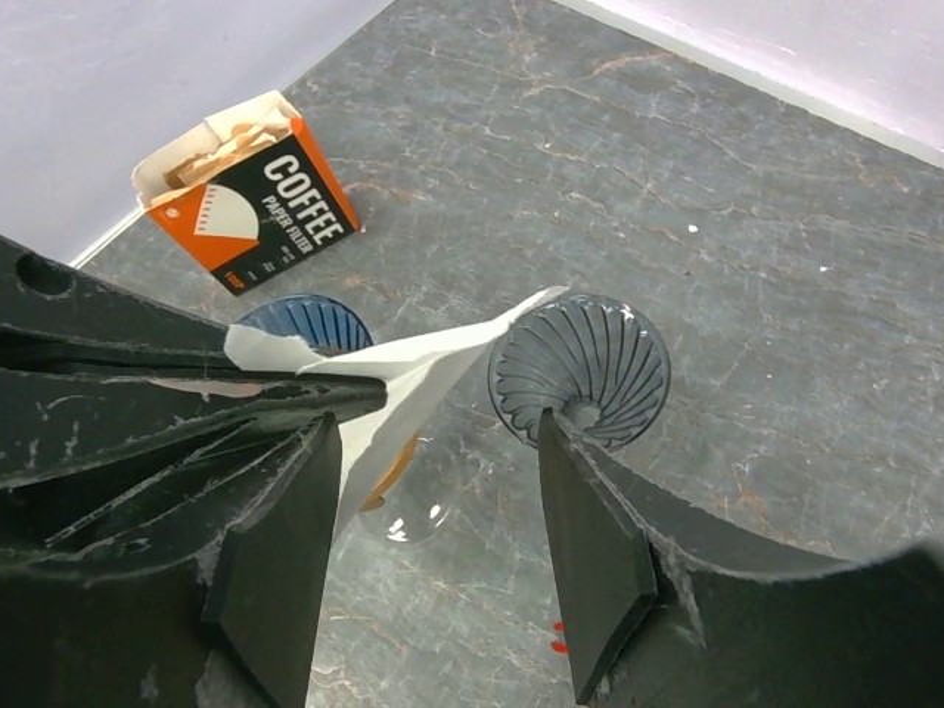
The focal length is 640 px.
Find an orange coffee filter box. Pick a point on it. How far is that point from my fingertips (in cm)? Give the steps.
Where the fingertips would meet: pixel (438, 428), depth ≈ 15.0 cm
Orange coffee filter box: pixel (238, 188), depth ≈ 50.3 cm
Forward = object depth - fingertip depth = 50.3 - 15.0 = 35.3 cm
Right of the fingertips ≈ -16.2 cm
Down from the fingertips ≈ -15.0 cm
Total distance = sqrt(forward^2 + right^2 + down^2) = sqrt(35.3^2 + (-16.2)^2 + (-15.0)^2) = 41.6 cm
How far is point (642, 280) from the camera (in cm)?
49.8
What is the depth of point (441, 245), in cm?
56.3
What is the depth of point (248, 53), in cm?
74.6
